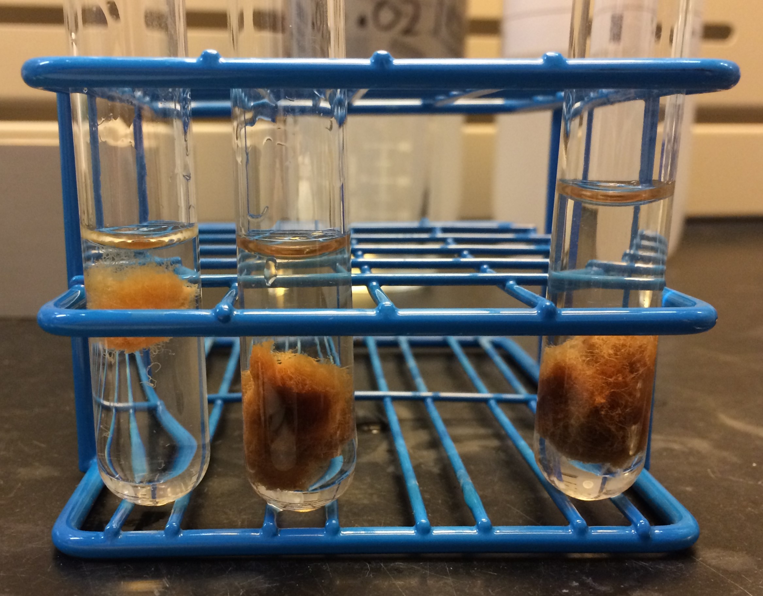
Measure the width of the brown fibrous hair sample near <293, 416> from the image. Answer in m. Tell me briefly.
I'd put it at 0.017 m.
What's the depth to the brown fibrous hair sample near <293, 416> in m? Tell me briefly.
The brown fibrous hair sample near <293, 416> sits about 0.139 m away.
